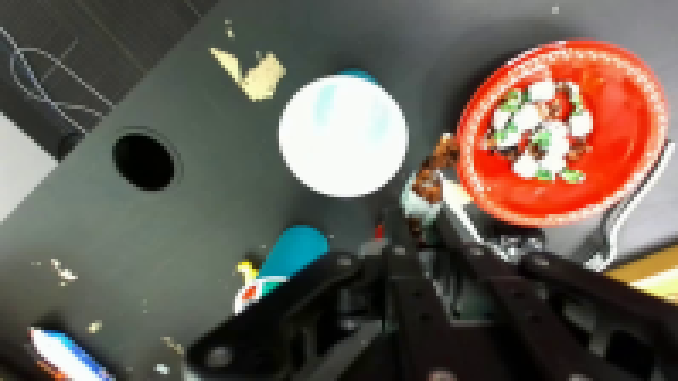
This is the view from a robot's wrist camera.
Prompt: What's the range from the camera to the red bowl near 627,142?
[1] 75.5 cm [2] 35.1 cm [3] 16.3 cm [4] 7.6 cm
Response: [2] 35.1 cm

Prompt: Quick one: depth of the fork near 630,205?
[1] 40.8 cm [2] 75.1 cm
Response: [1] 40.8 cm

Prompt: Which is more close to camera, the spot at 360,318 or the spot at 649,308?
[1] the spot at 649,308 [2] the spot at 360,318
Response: [1] the spot at 649,308

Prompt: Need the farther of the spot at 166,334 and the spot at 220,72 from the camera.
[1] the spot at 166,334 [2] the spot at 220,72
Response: [1] the spot at 166,334

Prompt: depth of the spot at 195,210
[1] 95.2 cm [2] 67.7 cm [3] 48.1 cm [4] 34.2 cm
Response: [3] 48.1 cm

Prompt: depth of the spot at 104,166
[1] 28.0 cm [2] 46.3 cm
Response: [2] 46.3 cm

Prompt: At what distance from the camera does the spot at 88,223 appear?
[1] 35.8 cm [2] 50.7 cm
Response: [2] 50.7 cm

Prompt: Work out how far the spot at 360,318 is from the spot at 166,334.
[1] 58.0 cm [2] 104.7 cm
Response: [1] 58.0 cm

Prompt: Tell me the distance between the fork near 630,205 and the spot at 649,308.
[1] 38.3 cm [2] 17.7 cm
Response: [1] 38.3 cm

